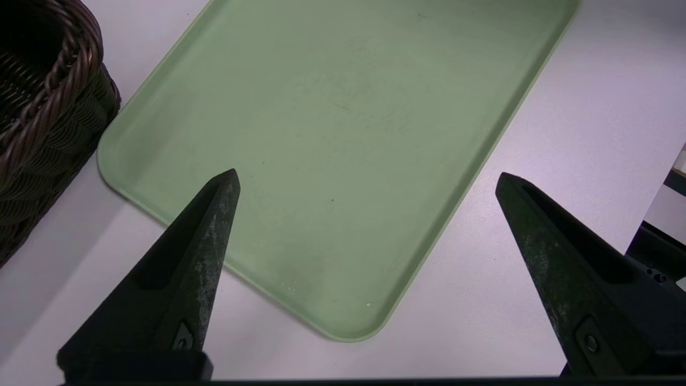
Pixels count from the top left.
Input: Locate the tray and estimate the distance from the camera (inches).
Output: (x=343, y=134), 11 inches
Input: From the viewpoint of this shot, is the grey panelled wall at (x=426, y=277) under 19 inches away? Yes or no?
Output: grey panelled wall not visible
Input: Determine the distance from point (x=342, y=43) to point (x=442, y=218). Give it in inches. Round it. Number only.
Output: 7
